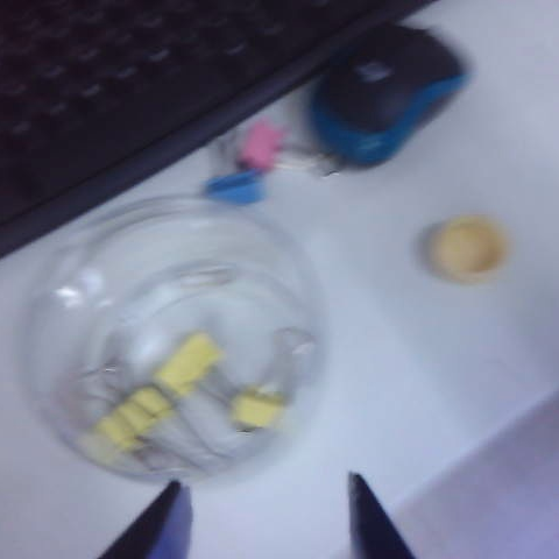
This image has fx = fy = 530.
(1) how should u move the fingers to reach the black keyboard seen at x=71, y=98 (side, height, depth)
I need it in cm.
Solution: left by 11.6; up by 3.1; forward by 20.9
